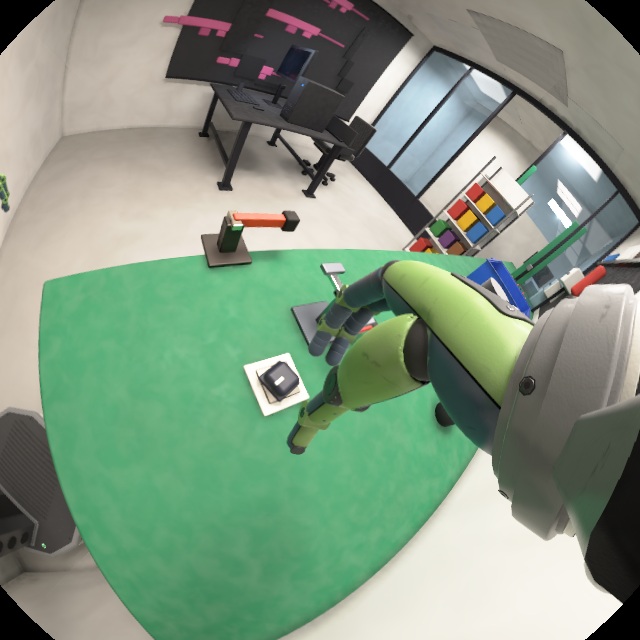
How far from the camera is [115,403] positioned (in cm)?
30.5

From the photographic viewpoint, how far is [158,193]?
1.614m

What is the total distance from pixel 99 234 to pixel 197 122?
239.8cm

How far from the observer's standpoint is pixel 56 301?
303 millimetres

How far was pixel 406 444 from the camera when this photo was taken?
1.789ft

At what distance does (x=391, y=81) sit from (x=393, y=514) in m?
5.108

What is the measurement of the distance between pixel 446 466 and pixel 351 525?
0.350 meters

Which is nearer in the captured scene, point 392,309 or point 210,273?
point 392,309

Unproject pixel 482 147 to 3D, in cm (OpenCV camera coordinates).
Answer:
(359.0, -381.1, 377.5)

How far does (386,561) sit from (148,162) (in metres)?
3.118

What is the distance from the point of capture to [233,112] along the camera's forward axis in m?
1.420

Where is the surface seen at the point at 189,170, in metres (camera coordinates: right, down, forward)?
(-1.288, -1.475, 1.931)

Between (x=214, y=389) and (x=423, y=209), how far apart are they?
3.807 meters

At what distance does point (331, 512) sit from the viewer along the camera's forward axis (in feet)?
1.257

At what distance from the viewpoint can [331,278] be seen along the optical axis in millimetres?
521

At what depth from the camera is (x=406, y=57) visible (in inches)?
89.25

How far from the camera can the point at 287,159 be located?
2.952 metres

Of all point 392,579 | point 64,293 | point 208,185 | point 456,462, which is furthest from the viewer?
point 208,185

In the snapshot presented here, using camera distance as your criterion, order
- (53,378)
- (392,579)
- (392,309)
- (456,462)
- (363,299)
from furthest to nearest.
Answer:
1. (456,462)
2. (392,579)
3. (53,378)
4. (363,299)
5. (392,309)

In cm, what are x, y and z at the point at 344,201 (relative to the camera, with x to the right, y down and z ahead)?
(31.7, -153.2, 298.1)

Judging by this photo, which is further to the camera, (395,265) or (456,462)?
(456,462)

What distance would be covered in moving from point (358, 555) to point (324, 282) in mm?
682

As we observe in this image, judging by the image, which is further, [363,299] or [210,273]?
[210,273]
